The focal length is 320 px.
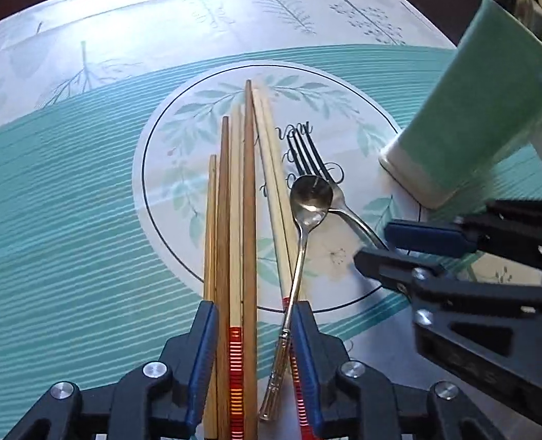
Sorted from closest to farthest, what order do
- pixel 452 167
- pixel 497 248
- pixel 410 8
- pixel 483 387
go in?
pixel 483 387, pixel 497 248, pixel 452 167, pixel 410 8

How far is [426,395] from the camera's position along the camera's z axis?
0.07 m

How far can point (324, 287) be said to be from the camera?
0.17 metres

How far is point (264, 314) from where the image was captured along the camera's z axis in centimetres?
16.4

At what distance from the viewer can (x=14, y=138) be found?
180mm

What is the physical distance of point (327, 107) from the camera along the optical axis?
23.3cm

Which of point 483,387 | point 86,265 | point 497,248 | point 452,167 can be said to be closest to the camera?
point 483,387

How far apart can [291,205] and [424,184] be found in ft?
0.32

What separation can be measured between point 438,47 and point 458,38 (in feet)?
1.25

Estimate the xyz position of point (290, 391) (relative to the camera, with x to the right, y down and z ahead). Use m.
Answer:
(0.011, 0.090, 0.149)

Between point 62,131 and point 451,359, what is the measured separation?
0.867 feet

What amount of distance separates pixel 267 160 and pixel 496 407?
0.25m

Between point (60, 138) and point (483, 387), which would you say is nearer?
point (483, 387)

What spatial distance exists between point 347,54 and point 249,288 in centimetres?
23.9

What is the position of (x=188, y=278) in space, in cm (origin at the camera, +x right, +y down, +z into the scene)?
(-4.5, 3.2, 16.5)

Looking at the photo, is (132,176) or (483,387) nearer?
(483,387)

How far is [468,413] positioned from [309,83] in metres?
0.24

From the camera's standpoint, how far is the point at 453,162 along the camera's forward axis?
17.5 centimetres

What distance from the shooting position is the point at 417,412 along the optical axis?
0.06 m

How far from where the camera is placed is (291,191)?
0.19 metres

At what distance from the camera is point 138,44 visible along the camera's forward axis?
0.770 ft

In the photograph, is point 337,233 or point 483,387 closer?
point 483,387

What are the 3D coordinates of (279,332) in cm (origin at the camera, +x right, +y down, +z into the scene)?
(0.5, 6.0, 16.1)
